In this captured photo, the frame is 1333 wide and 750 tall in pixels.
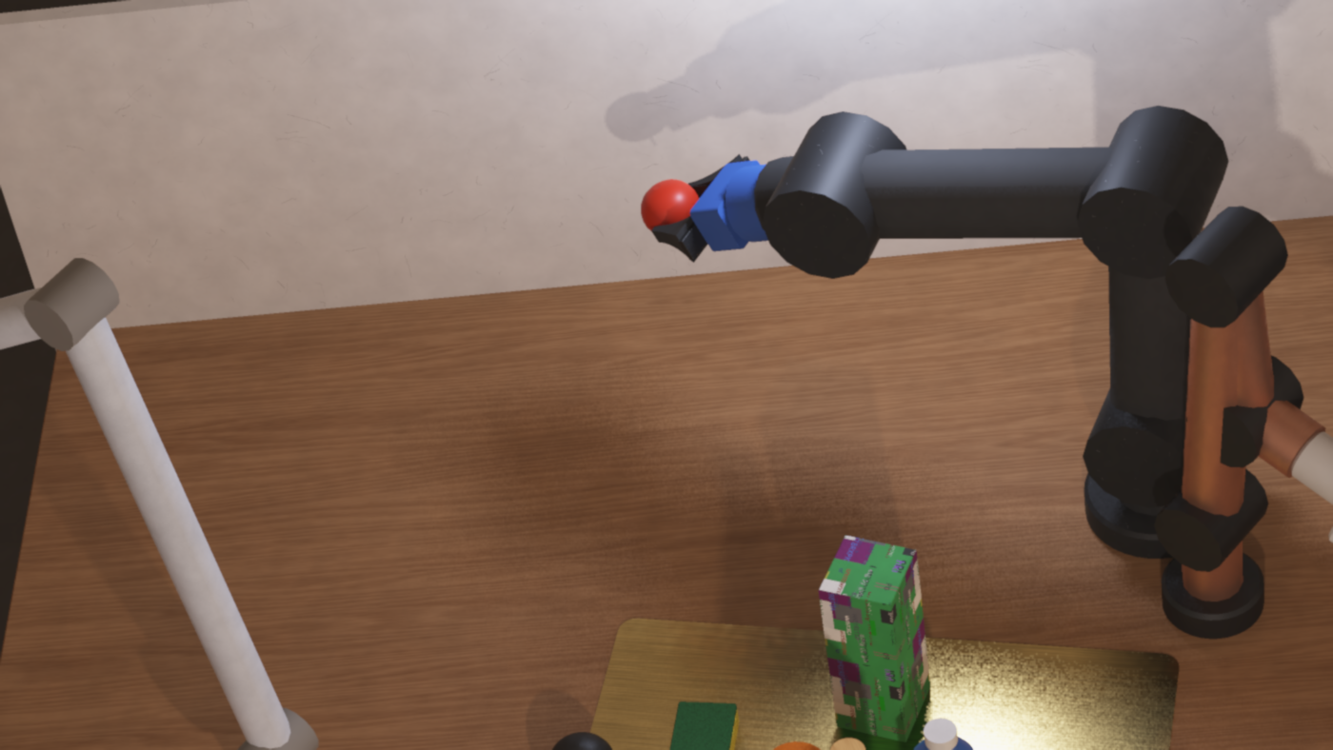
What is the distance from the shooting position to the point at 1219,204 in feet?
12.204

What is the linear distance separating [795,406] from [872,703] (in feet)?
1.538

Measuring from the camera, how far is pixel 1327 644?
10.808ft

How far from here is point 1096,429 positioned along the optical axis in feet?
10.918

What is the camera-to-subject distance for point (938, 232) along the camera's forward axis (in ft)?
10.544

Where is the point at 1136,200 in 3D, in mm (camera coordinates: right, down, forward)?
(423, -157, 3089)

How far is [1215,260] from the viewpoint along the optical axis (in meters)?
2.981

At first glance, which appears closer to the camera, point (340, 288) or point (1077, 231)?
point (1077, 231)

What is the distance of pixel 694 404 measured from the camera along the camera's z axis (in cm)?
363.9

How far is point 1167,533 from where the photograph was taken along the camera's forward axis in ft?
10.682

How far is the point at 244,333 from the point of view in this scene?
3.808 m

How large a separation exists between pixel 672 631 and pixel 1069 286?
62.6cm

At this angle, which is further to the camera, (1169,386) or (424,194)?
(424,194)

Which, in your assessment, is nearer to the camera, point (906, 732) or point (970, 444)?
point (906, 732)

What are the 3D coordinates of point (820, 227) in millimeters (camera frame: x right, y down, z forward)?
(145, -138, 3224)

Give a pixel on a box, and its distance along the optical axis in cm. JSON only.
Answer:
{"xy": [875, 638], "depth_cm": 317.5}

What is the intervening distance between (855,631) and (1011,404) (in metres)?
0.489

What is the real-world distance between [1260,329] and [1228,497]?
0.697ft
